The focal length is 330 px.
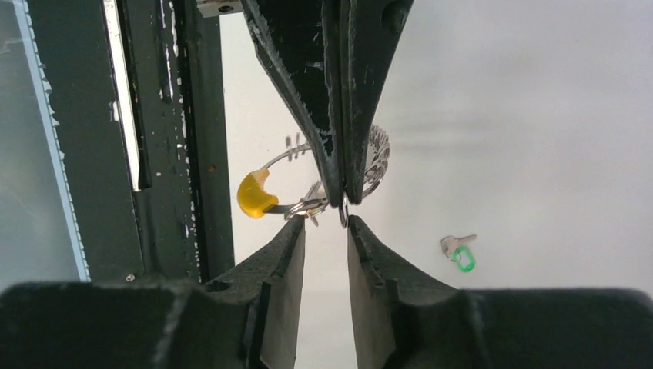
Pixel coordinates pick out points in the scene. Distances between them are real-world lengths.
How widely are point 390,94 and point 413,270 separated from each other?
313mm

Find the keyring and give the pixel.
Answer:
[379,154]

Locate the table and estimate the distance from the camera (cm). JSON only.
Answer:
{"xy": [539, 115], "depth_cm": 41.4}

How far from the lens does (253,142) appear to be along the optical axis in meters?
0.36

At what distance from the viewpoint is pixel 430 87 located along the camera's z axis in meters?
0.38

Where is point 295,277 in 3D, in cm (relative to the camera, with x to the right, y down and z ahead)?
(-1.1, 2.9, 10.2)

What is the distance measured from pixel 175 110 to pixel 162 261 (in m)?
0.17

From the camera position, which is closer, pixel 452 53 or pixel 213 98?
pixel 213 98

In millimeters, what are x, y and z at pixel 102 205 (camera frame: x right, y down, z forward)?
(-239, 22, 345)

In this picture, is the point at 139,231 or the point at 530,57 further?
the point at 530,57

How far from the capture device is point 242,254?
1.306ft

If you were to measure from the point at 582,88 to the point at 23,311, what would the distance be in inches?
21.02

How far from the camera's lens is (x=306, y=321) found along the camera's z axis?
0.45 m

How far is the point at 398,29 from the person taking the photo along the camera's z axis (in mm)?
94

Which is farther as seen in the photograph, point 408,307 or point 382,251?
point 382,251

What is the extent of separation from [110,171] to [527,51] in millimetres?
482

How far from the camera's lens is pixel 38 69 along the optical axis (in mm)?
300

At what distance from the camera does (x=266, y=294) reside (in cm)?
6.5

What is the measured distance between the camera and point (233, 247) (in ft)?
1.30
